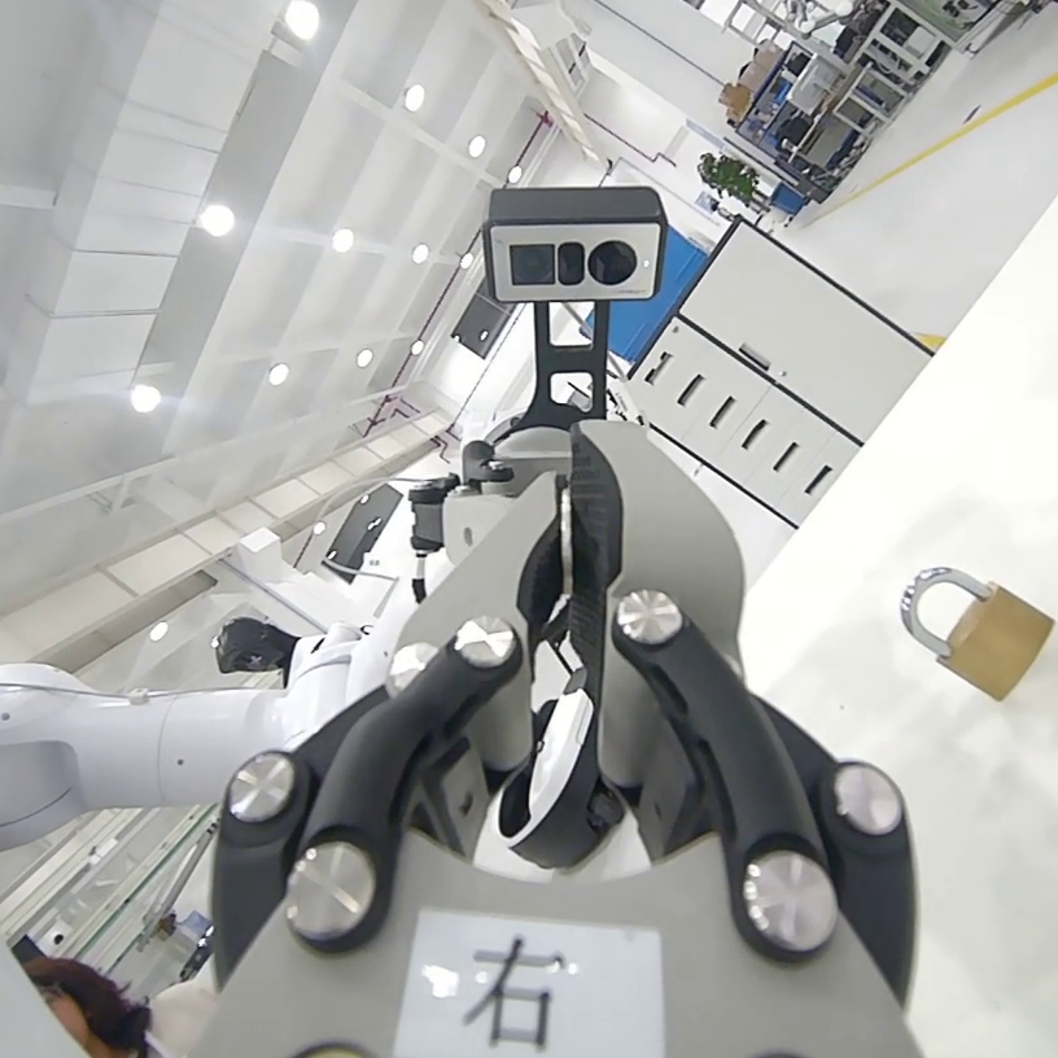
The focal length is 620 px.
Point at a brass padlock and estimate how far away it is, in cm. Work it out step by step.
Pixel: (993, 643)
Edges: (944, 666), (994, 585)
Apparent size = sqrt((994 - 944)^2 + (666 - 585)^2) = 95 px
True size ≈ 4.1 cm
Depth = focal length * true size / apparent size = 620 * 4.1 / 95 = 26.8 cm
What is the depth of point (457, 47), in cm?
489.6
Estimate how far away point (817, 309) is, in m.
2.139
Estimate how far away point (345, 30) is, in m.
3.818
